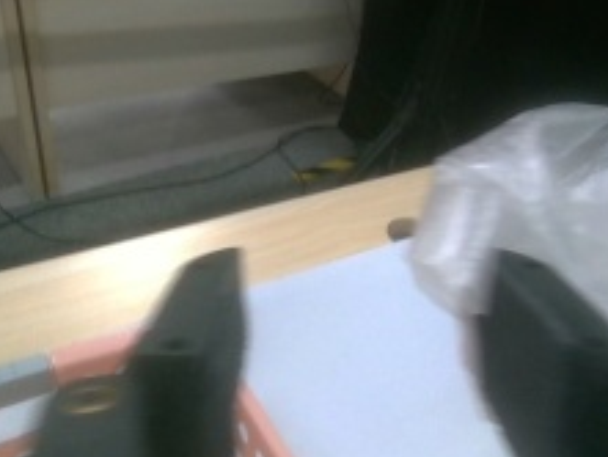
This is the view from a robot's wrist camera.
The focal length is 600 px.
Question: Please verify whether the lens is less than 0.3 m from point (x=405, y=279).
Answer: no

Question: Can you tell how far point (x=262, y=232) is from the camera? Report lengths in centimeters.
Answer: 49.1

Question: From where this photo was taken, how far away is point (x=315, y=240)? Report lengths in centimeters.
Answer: 49.2

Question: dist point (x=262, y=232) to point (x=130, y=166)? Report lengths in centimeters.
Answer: 128.1

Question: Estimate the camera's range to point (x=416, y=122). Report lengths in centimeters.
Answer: 158.9

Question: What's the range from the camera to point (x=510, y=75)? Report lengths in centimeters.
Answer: 137.3

